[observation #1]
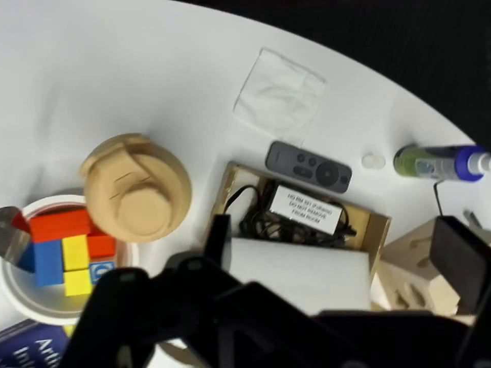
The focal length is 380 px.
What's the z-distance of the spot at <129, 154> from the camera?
approx. 281 millimetres
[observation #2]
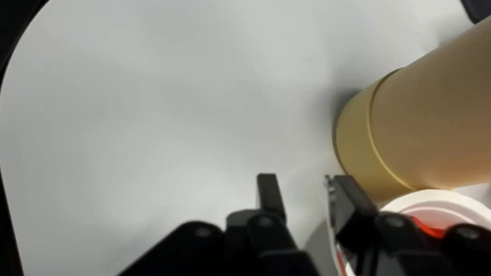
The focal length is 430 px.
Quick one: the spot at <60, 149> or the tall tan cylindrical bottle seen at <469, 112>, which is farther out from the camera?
the spot at <60, 149>
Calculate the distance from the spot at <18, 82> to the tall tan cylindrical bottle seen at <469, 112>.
approx. 267 millimetres
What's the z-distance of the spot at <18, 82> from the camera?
approx. 275 millimetres
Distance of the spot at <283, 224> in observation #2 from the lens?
approx. 128 millimetres
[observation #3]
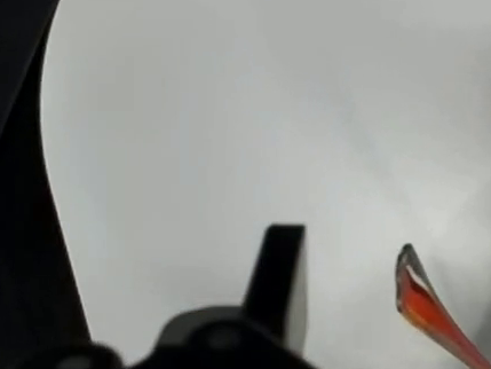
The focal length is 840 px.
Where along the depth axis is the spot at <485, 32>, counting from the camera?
approx. 390 millimetres
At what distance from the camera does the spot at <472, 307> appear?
approx. 383 millimetres
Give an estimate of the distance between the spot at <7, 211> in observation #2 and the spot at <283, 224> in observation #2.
approx. 205 millimetres
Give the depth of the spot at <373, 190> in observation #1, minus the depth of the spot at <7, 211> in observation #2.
335 millimetres
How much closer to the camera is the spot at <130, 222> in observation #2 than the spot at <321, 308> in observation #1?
225 millimetres
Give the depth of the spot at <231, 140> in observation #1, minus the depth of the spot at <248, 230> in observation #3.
149 millimetres
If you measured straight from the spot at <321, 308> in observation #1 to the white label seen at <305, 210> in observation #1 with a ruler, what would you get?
approx. 134 millimetres
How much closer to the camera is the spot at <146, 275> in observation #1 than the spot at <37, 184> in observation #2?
153 millimetres
